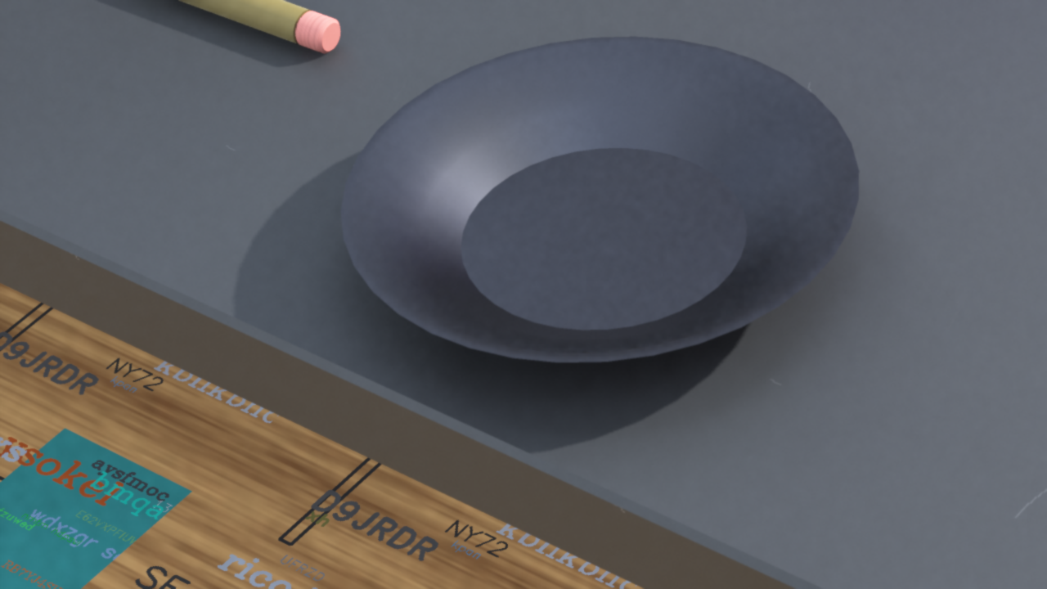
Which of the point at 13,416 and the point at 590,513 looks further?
the point at 13,416

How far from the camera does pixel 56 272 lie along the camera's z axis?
1.059 m

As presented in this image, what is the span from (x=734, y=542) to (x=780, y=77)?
166mm

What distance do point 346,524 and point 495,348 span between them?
3.129 feet

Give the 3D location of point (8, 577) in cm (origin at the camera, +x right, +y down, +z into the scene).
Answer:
(-26.1, 14.4, 190.4)

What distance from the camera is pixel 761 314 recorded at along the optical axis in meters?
0.968

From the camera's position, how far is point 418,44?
1.106 metres

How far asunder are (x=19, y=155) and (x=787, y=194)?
22.6 centimetres

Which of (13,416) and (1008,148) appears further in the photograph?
(13,416)

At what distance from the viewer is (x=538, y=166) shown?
1049 millimetres

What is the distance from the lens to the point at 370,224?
1015mm

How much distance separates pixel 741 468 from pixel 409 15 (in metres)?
0.225

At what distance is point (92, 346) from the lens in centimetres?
203.8

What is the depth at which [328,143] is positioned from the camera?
107.3 cm

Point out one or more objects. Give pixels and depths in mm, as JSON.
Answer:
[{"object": "plate", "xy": [599, 199], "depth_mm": 1036}]

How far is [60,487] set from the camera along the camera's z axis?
1953mm

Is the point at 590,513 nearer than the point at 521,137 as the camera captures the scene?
Yes

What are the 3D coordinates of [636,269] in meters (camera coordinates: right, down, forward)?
(0.030, -0.007, 1.011)
